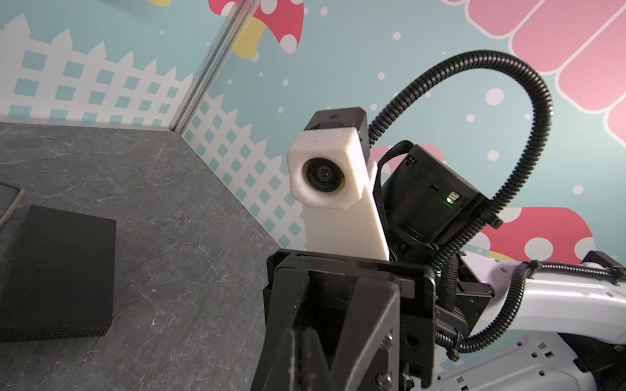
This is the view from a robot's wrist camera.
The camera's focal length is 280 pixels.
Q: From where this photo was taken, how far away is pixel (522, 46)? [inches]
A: 21.1 in
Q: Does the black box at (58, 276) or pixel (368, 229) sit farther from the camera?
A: the black box at (58, 276)
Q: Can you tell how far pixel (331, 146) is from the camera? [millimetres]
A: 119 mm
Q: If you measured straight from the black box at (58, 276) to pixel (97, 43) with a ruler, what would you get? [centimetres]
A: 42.1 cm
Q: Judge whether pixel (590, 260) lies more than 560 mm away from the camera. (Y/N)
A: N
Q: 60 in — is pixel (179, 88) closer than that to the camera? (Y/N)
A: Y
